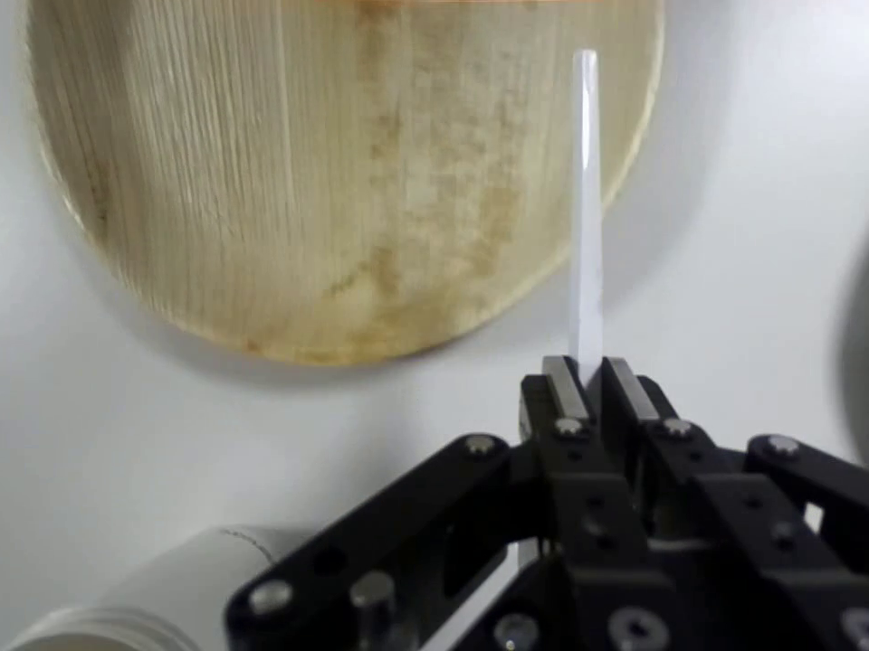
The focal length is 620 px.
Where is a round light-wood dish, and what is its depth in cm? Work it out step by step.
Position in the image: (306, 147)
Edges: (58, 182), (620, 182)
Size in the image = 620 - 58 = 562 px
Physical size ≈ 22.4 cm
Distance = focal length × physical size / size in the image = 620 × 22.4 / 562 = 24.7 cm
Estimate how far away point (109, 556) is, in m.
0.287
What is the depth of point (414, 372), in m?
0.272
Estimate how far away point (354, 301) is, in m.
0.257
